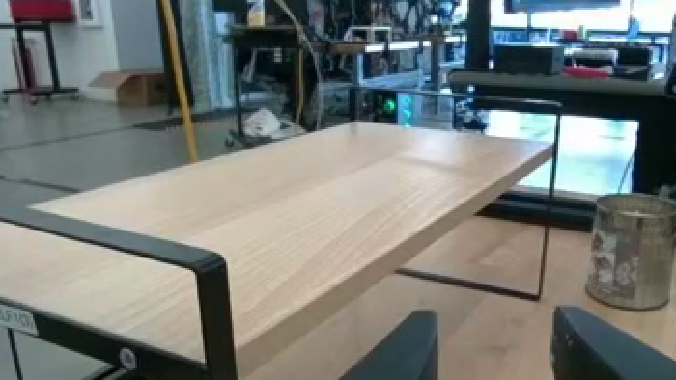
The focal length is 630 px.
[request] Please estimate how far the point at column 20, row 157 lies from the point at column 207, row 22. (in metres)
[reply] 1.56 m.
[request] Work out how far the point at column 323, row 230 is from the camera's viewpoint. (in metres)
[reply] 0.31 m.
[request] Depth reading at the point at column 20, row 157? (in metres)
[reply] 4.58 m.
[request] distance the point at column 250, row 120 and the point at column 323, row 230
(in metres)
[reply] 4.74 m.
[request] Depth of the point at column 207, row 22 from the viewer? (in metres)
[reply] 4.58 m.
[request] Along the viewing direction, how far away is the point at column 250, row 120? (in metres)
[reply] 4.98 m.
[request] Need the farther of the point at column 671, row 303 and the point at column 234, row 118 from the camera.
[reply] The point at column 234, row 118.
